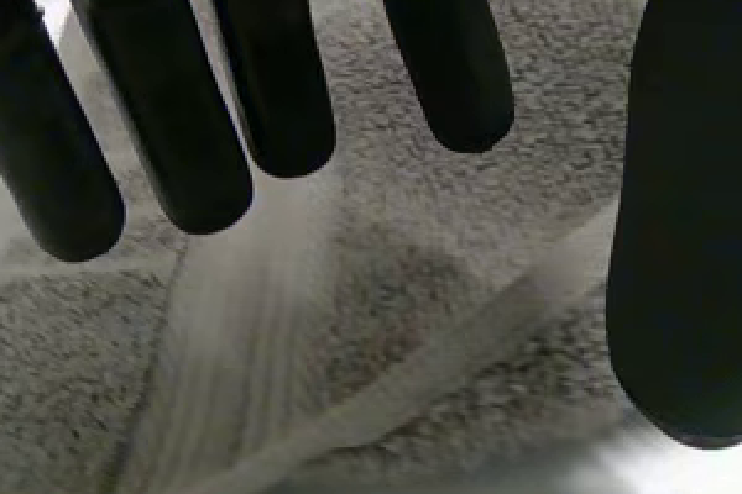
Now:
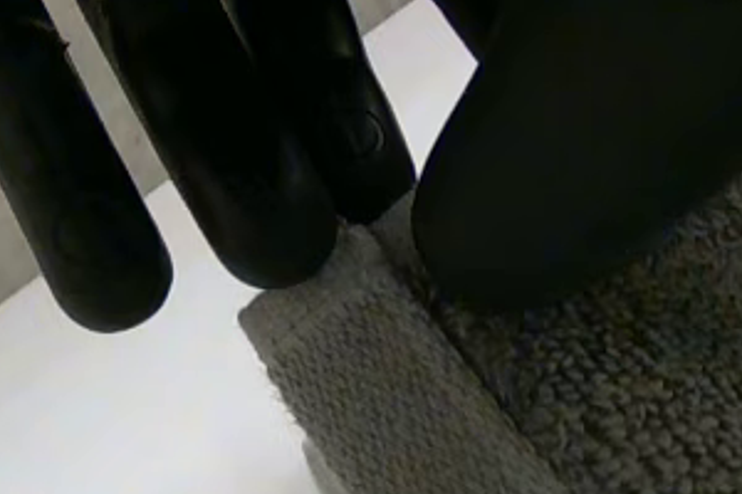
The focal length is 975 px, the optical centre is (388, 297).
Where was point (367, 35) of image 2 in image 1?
out of view
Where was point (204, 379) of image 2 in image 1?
out of view
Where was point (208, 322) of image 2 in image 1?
out of view
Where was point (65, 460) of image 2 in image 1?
out of view
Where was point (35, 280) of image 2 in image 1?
out of view
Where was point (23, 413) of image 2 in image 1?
out of view
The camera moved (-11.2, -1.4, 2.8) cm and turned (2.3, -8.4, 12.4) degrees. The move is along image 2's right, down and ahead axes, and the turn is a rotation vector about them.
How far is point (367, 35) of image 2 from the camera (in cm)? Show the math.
Match in image 1: out of view, so can't triangulate
Estimated depth ≈ 66.9 cm
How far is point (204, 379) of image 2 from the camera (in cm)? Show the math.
Match in image 1: out of view, so can't triangulate
Estimated depth ≈ 41.7 cm
